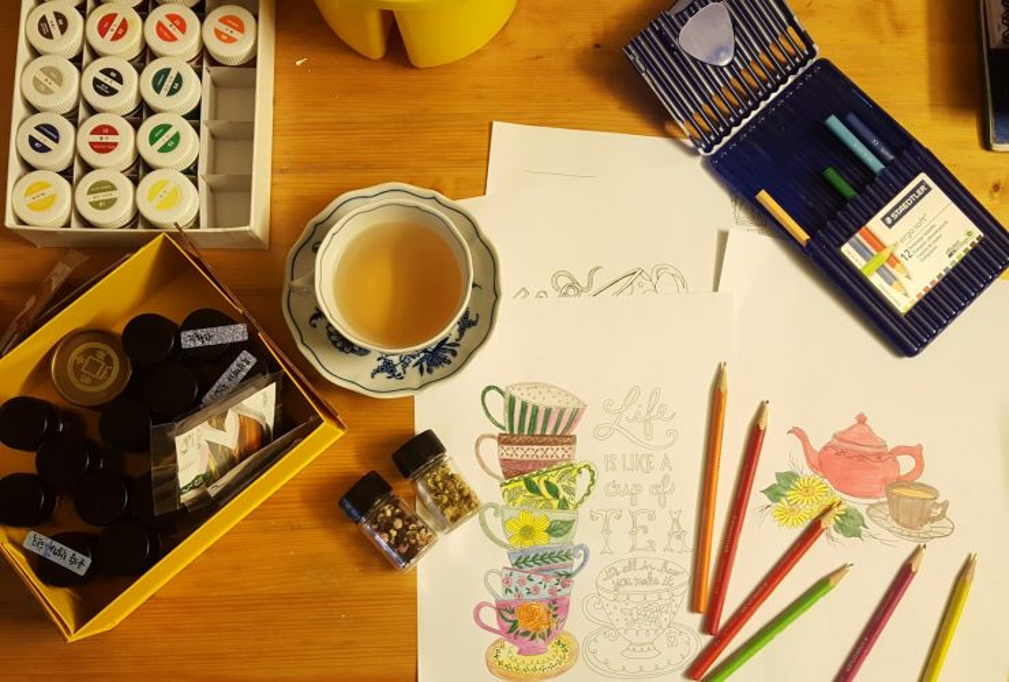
> Find the distance between the white ceramic teacup near (363, 227) and the camera. (in mm)
841 millimeters
> The red colored pencil near (735, 520) — depth? (in mm)
864 millimeters
> For this image, determine the depth of the small glass vial near (387, 521). (in mm)
842 millimeters
> What depth does the camera see the white saucer near (378, 363) at? (in mm)
836 millimeters
> how far the red colored pencil near (735, 520) from the white ceramic teacup near (363, 227)
(in mm)
326 millimeters
> Checking: how far is the orange colored pencil near (709, 494) from my camera right now? (in mm)
864 millimeters
